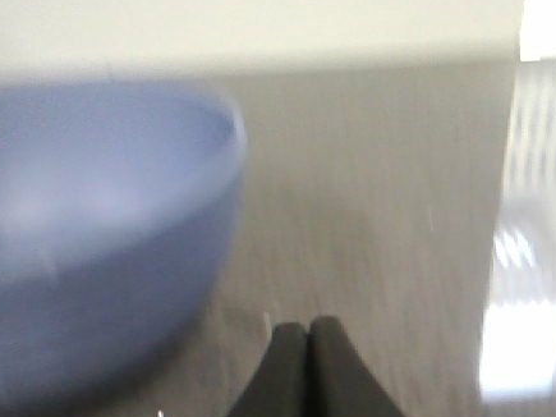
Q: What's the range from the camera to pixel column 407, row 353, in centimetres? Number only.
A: 22.2
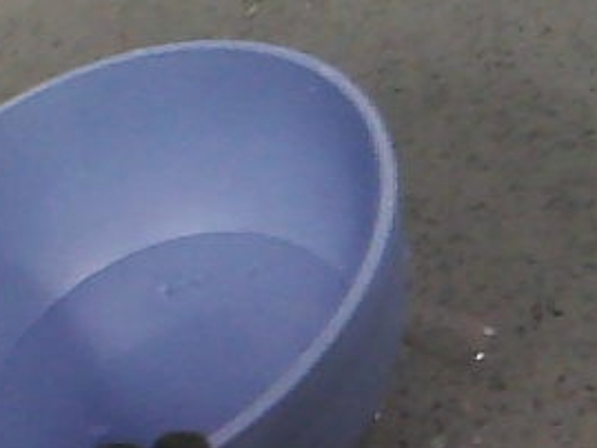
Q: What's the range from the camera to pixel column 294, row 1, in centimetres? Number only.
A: 43.5
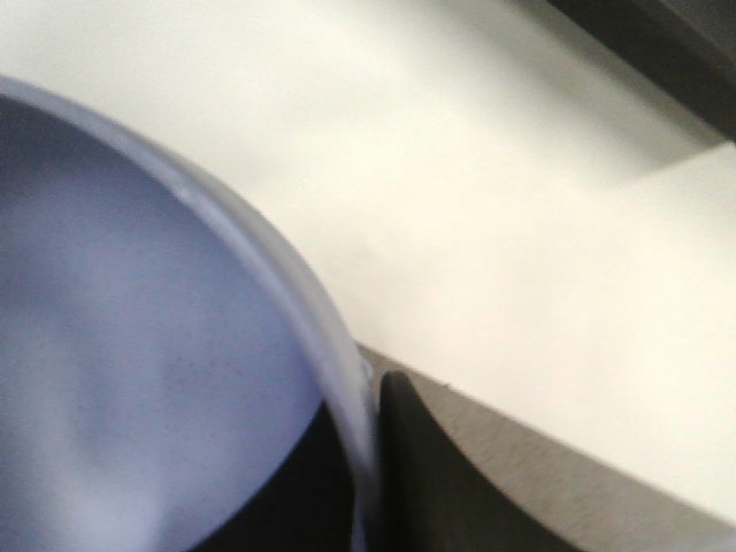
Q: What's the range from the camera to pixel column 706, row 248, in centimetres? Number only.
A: 36.4
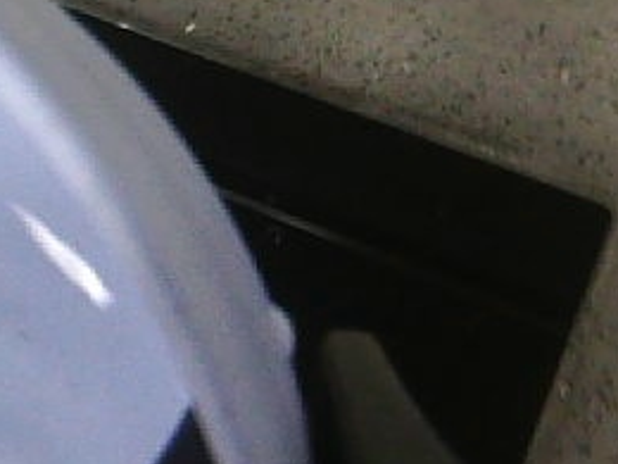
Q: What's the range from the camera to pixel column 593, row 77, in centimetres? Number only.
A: 38.2
